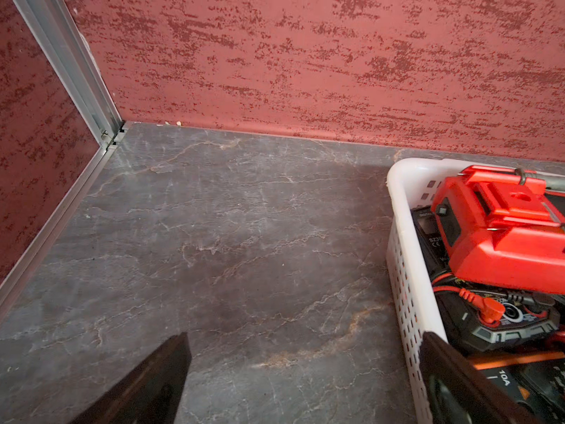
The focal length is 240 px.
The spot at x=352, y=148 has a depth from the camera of 15.2 in.
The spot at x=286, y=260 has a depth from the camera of 10.4 in.
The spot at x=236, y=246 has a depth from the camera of 10.7 in.
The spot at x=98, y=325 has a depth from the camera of 8.7 in.
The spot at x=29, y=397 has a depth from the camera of 7.5 in.
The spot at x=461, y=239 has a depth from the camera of 6.2 in.
